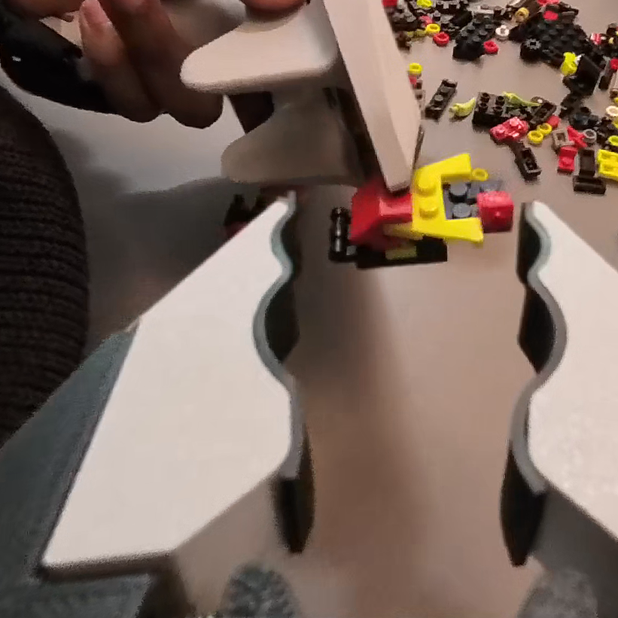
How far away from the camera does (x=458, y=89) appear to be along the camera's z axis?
314mm

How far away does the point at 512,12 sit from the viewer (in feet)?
1.119

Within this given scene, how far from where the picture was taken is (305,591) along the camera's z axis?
0.201 m

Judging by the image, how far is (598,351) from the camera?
83 millimetres

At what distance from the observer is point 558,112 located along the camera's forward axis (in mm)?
301

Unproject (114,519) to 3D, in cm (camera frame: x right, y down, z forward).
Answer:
(-2.0, 2.2, 7.3)

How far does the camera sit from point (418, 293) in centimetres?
25.1

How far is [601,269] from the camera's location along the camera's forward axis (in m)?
0.099

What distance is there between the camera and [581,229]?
0.863 feet

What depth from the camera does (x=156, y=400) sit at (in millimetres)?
86

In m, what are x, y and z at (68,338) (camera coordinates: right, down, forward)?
(-0.074, 0.007, 0.214)
